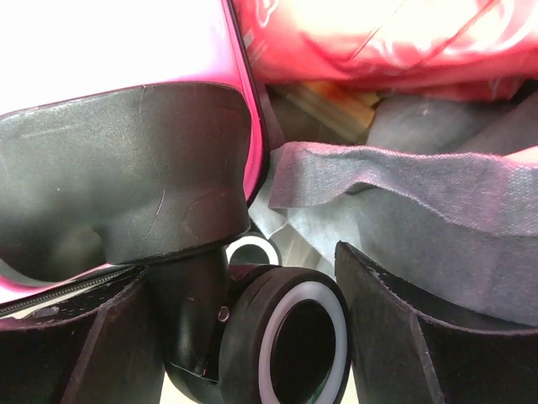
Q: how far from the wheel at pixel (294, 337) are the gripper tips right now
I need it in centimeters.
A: 5.3 cm
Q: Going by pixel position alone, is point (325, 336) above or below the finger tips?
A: below
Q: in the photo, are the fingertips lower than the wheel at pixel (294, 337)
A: no
